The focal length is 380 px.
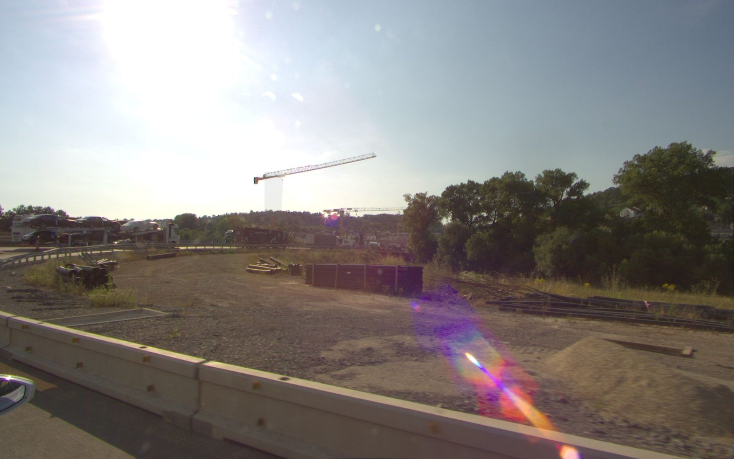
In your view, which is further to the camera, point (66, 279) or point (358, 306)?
point (66, 279)

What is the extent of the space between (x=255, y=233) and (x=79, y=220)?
33681 mm

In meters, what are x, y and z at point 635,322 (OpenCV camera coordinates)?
(6.75, 2.09, 9.44)

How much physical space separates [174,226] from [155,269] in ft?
97.1

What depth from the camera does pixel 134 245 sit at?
1758 inches

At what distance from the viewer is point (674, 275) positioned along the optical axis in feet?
256

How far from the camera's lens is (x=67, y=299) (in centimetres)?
1032

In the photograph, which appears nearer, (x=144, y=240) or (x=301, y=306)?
(x=301, y=306)

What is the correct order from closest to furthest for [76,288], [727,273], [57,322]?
[57,322]
[76,288]
[727,273]

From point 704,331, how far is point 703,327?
0.08 m

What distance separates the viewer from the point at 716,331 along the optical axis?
8.75 metres

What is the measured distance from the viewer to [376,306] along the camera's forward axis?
11.6 m

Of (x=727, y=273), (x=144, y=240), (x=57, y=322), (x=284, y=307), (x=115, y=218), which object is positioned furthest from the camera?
(x=727, y=273)

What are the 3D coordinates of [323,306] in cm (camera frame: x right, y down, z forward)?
(-135, 205, 1138)

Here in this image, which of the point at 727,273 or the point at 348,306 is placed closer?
the point at 348,306

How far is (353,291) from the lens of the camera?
15325 mm

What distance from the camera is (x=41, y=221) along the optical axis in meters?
42.5

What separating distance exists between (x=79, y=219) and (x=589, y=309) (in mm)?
55898

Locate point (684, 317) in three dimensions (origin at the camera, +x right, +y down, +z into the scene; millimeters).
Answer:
(8629, 2111, 10226)

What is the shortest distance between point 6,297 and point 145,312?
518cm

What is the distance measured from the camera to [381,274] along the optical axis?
15.1 m

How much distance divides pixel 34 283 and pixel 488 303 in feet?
57.4

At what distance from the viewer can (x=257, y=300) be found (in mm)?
12358
